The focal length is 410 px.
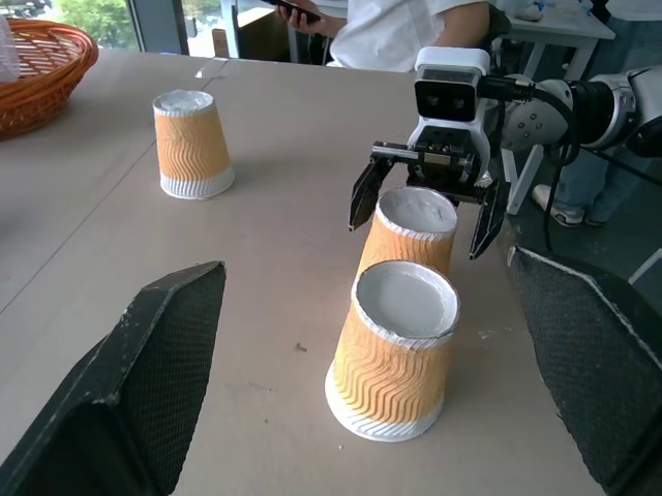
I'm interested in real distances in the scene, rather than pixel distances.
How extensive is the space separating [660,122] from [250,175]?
37.9cm

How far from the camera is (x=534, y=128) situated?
0.359 meters

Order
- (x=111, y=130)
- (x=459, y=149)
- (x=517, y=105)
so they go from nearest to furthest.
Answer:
(x=459, y=149)
(x=517, y=105)
(x=111, y=130)

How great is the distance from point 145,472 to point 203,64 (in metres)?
0.722

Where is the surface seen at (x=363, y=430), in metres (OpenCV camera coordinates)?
(0.018, 0.103, 0.230)

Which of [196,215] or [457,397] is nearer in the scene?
[457,397]

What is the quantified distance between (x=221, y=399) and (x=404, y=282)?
0.129 meters

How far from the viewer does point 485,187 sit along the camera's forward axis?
303mm

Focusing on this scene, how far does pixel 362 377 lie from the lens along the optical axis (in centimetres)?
21.1

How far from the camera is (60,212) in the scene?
362mm

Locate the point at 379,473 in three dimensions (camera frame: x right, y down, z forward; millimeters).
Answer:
(25, 120, 215)

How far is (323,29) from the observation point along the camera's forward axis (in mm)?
1040

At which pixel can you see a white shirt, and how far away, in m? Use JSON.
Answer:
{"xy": [402, 32], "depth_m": 0.912}

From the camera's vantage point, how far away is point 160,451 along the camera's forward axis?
66 millimetres

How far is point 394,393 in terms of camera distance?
20.8 cm

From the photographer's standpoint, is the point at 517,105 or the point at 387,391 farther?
the point at 517,105

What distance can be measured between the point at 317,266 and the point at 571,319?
260mm

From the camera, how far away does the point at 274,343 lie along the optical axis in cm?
27.2
